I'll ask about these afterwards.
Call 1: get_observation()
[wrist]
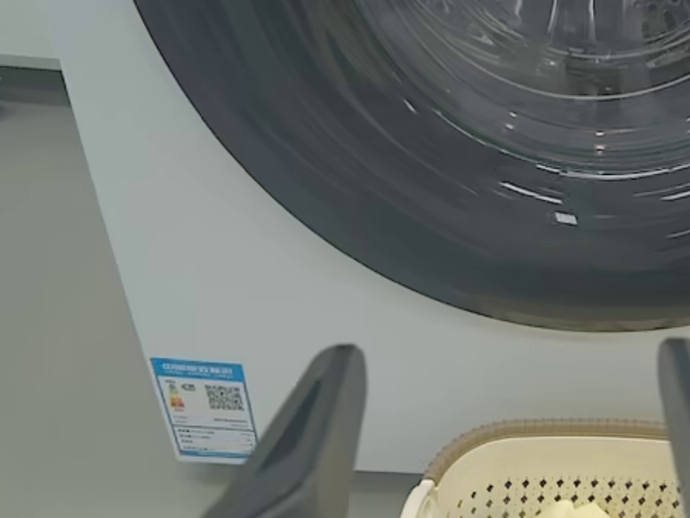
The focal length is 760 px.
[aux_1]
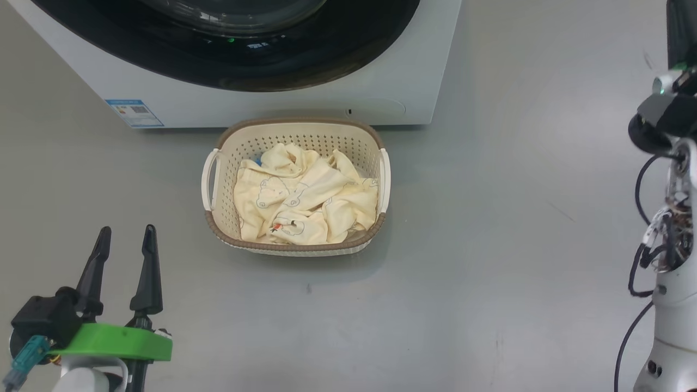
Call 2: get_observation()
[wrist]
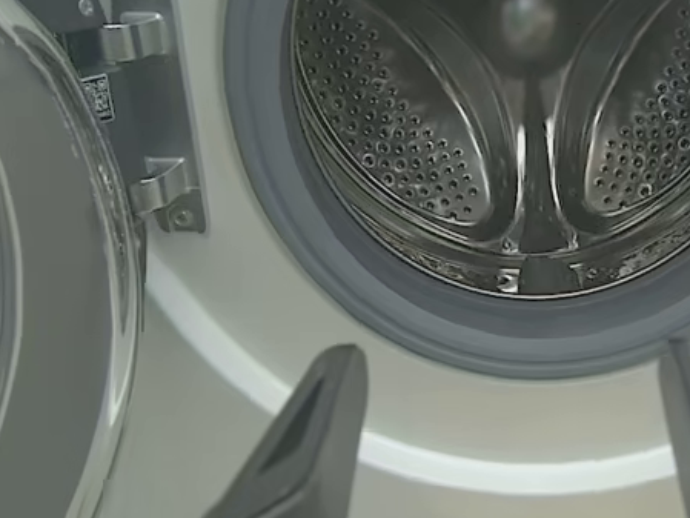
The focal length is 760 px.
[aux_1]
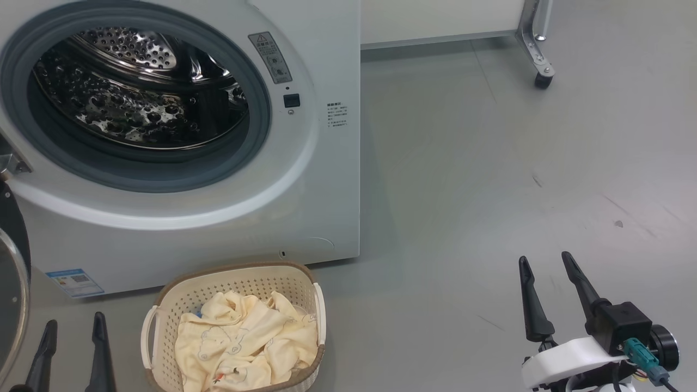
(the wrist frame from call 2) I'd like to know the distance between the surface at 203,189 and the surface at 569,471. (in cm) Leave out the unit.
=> 27.2
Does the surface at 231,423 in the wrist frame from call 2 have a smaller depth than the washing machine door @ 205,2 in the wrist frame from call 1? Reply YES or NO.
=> NO.
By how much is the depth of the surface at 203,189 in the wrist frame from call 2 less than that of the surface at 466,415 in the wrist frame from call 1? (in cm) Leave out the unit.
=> 12.0
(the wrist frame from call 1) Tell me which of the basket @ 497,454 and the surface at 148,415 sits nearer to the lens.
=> basket @ 497,454
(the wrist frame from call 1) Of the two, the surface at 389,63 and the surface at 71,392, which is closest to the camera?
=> surface at 389,63
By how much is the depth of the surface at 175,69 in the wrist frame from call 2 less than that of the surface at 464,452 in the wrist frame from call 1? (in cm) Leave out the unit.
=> 7.6
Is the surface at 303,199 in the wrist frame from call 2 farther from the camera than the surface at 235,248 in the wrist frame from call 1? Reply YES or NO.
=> NO.
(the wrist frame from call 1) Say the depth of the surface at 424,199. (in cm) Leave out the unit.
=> 40.7
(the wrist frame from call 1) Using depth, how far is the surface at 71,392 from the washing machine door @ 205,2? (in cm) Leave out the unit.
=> 45.7
